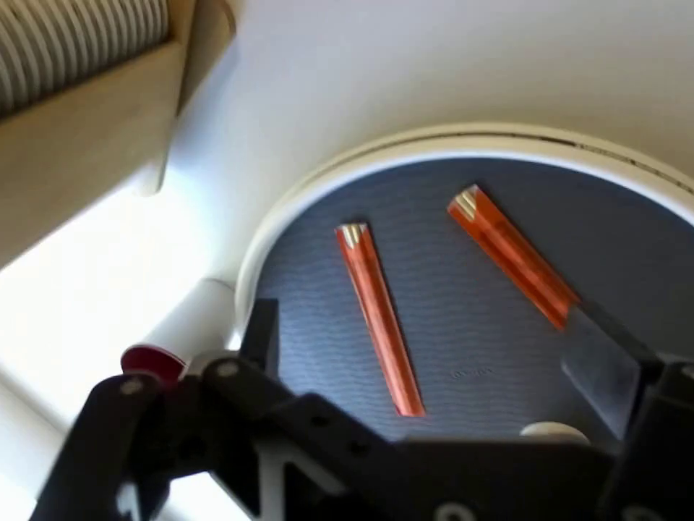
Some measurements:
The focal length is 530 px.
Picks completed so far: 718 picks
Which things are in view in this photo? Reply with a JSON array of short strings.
["two slim orange-red packets", "round dark grey surface with a pale rim", "white cup-like cylinder with a red end", "light wooden holder with a ridged stack", "black gripper"]

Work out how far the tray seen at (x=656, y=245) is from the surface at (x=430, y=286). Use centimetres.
15.8

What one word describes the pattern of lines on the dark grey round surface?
Wavy

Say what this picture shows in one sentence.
A black gripper reaches over a round dark grey surface with a pale rim, on which two slim orange-red packets lie at an angle.

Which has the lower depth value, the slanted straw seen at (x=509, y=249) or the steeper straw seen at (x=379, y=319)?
slanted straw

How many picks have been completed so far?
718 picks have been completed so far.

